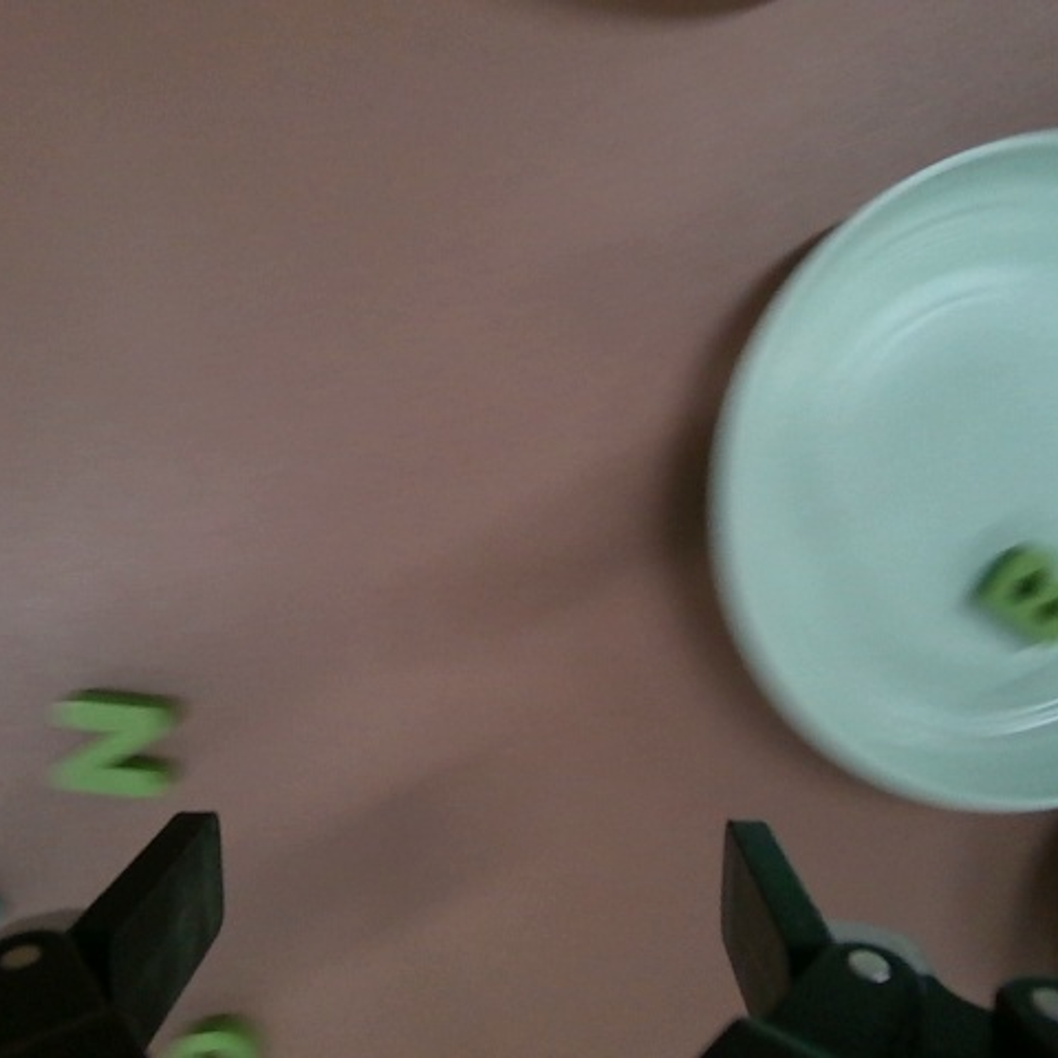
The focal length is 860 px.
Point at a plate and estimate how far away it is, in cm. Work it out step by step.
Pixel: (851, 355)
Edge pixels: (966, 153), (966, 810)
Apparent size = 810 − 153 = 657 px
True size ≈ 19.2 cm
Depth = focal length × true size / apparent size = 860 × 19.2 / 657 = 25.1 cm
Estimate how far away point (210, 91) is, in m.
0.24
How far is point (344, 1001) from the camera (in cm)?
28.5
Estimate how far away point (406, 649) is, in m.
0.27
